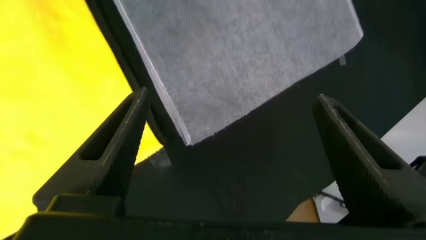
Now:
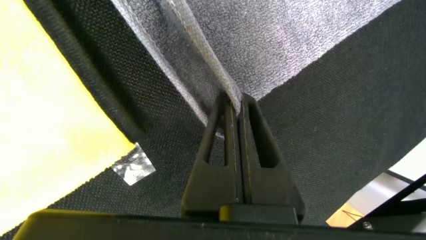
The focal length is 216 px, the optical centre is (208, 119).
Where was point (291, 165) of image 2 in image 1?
[252, 170]
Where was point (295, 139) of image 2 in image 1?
[253, 153]
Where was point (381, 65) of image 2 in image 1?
[306, 111]
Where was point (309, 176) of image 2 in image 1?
[266, 180]
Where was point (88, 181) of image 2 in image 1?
[137, 163]
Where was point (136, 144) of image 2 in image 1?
[162, 146]
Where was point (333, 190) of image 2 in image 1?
[287, 194]
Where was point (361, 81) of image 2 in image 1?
[293, 121]
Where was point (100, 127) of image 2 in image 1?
[148, 135]
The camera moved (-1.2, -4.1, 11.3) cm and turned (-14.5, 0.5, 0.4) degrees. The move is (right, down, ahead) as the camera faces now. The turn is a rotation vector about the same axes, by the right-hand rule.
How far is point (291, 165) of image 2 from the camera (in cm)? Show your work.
In image 1: (252, 170)
Lens distortion: small
Without the rotation = (252, 170) rotated by (14.5, -0.5, -0.4) degrees = (249, 114)
Parallax in y = 114 − 165 = -51 px
Pixels from centre = 114 − 119 = -5 px
Depth = (focal length × move down − pixels from centre × move ahead) / parallax = (216 × (-4.1) − (-5) × 11.3) / (-51) = (-885.6 − (-56.5)) / (-51) = -829.1 / (-51) = 16.3 cm
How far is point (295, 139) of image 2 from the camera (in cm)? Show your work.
In image 1: (253, 153)
Lens distortion: small
Without the rotation = (253, 153) rotated by (14.5, -0.5, -0.4) degrees = (251, 98)
Parallax in x = 251 − 295 = -44 px
Pixels from centre = 251 − 208 = 43 px
Depth = (focal length × move right − pixels from centre × move ahead) / parallax = (216 × (-1.2) − 43 × 11.3) / (-44) = (-259.2 − 485.9) / (-44) = -745.1 / (-44) = 16.9 cm
